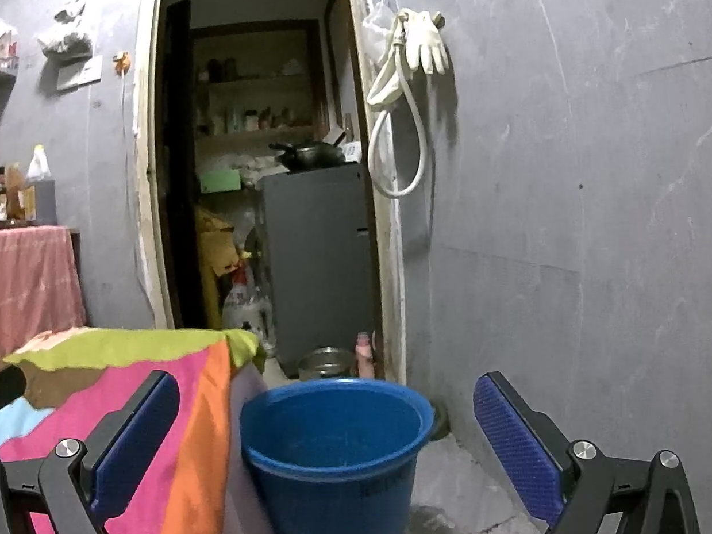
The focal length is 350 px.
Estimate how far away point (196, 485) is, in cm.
24.3
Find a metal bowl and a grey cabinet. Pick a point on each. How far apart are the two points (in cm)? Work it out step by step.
Metal bowl: at (325, 360), depth ≈ 135.7 cm
Grey cabinet: at (319, 254), depth ≈ 136.9 cm
Difference across the image ≈ 41.6 cm
Depth difference = 136.9 - 135.7 = 1.2 cm
Total distance = sqrt(difference across the image^2 + depth difference^2) = sqrt(41.6^2 + 1.2^2) = 41.6 cm
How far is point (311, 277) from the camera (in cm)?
137.2
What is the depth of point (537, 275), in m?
0.575
